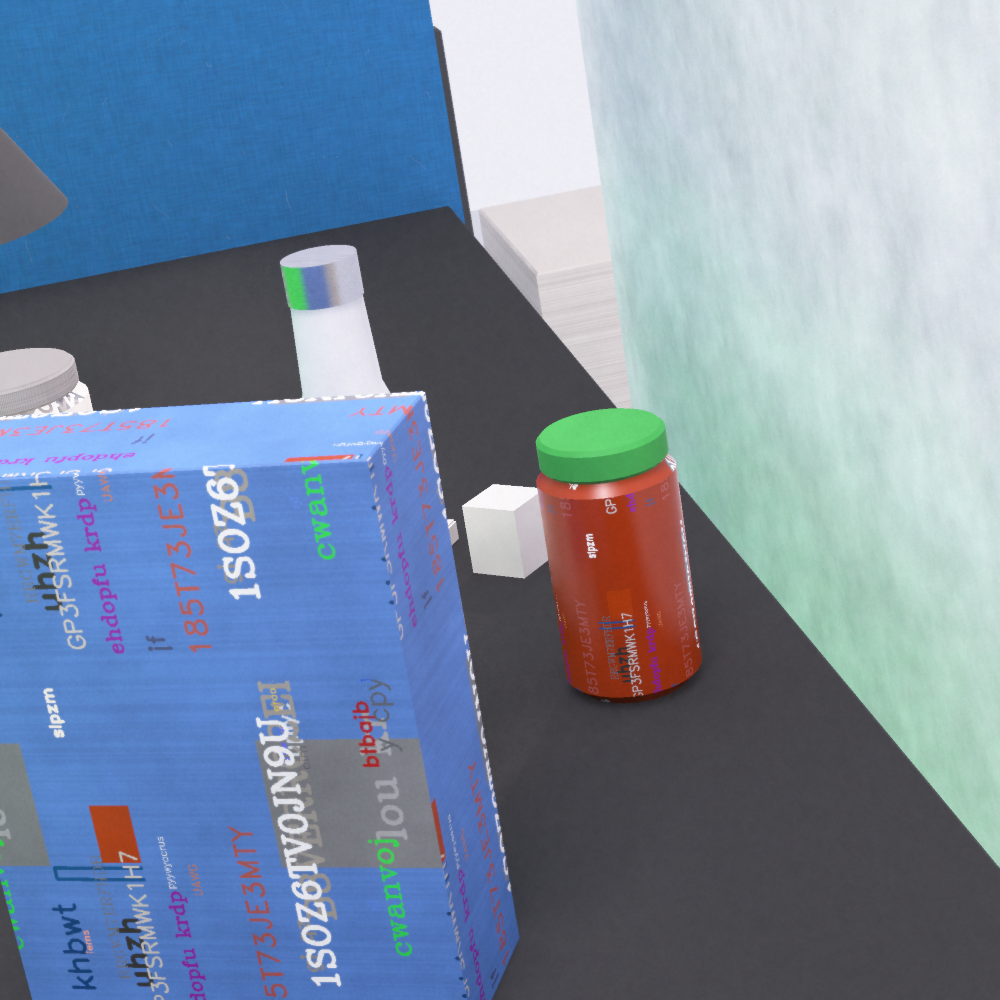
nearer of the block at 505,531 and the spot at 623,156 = the block at 505,531
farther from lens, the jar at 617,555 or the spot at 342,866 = the jar at 617,555
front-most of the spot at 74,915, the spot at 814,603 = the spot at 74,915
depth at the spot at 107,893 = 0.79 m
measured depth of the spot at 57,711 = 0.77 m
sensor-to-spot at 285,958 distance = 0.78 m
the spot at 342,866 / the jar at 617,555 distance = 0.25 m
